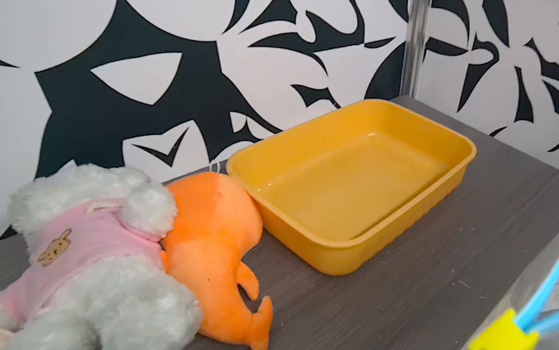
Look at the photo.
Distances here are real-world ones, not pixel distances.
The distance separating pixel column 68, row 139 and pixel column 550, row 77 is roughly 802 mm.
The nearer to the camera, of pixel column 11, row 18 and pixel column 550, row 77, is pixel column 11, row 18.
Between pixel column 91, row 199 and pixel column 494, row 150, the distance is 663 mm.
From the viewpoint of this photo, pixel column 68, row 139 is 565 mm away.
